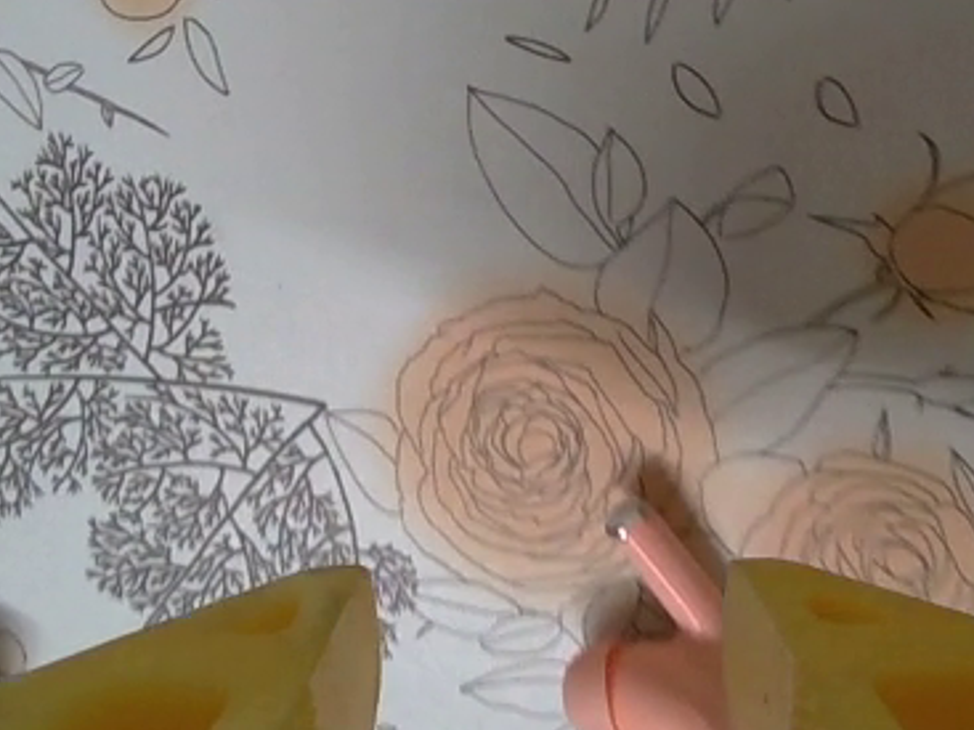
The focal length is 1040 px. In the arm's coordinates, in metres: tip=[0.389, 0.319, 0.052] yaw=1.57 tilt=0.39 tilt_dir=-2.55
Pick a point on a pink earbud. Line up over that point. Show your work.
Pink earbud: pixel (651, 694)
Going straight down, the gripper lands at: (612, 470)
Offset right in the picture ≈ 0.006 m
Offset up in the picture ≈ -0.023 m
Picture right, in the arm's axes = (cos(yaw), sin(yaw)) = (cos(1.57), sin(1.57)) = (0.001, 1.000)
Picture up, in the arm's axes = (-sin(yaw), cos(yaw)) = (-1.000, 0.001)
Move = offset right × picture right + offset up × picture up = 0.006 × (0.001, 1.000) + (-0.023) × (-1.000, 0.001) = (0.023, 0.006) m
Target = tip + move = (0.389, 0.319) + (0.023, 0.006) = (0.412, 0.325) m
Length of the move = √(0.023² + 0.006²) = 0.024 m
Already lined up (within 0.02 m)? 0.024 ≥ 0.02, so no
